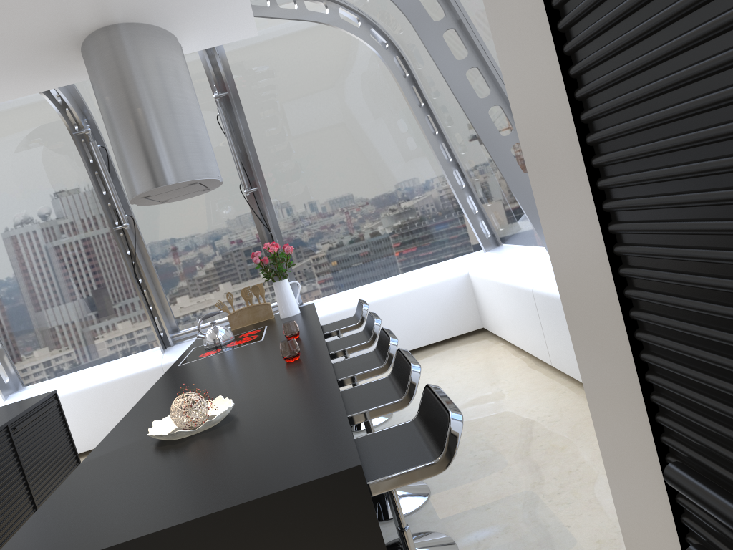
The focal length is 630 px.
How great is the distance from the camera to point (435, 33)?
4242 millimetres

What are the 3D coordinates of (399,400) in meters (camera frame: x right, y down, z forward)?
(0.12, 0.48, 2.41)

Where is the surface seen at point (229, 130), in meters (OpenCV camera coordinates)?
(-1.21, -1.27, 5.60)

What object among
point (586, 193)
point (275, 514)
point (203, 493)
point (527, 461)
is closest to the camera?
point (586, 193)

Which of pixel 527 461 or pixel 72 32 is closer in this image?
pixel 527 461

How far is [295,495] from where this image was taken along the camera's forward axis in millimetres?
1583

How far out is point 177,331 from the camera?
6402 millimetres

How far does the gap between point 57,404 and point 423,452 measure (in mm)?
3628

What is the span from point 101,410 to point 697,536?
19.3 feet

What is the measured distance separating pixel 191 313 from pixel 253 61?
2.52m

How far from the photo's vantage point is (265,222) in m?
5.98

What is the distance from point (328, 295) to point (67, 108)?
116 inches

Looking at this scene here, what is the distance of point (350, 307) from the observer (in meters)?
6.12

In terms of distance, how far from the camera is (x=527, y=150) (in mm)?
1096

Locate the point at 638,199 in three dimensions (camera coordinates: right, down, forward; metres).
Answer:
(0.33, -0.09, 0.77)

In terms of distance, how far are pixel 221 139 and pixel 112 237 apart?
1393 millimetres

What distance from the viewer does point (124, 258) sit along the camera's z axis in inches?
228

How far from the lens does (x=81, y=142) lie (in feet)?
18.5

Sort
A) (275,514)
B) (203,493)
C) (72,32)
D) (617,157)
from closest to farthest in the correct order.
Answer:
(617,157), (275,514), (203,493), (72,32)

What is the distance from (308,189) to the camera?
619cm

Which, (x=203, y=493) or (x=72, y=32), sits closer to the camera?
(x=203, y=493)

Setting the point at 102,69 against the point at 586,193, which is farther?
the point at 102,69

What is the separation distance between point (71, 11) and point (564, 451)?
345 centimetres
